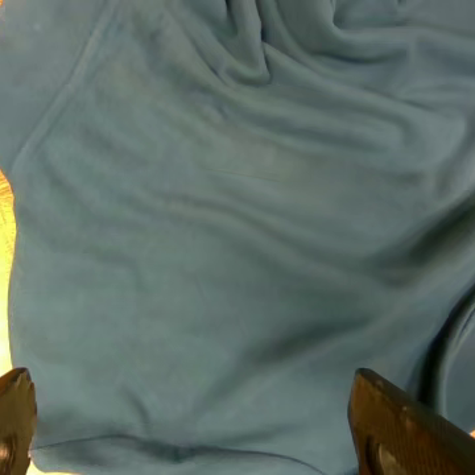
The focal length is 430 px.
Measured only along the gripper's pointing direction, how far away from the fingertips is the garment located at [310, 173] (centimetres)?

21.2 cm.

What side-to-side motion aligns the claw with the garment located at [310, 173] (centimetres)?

Right: 7.9 cm.

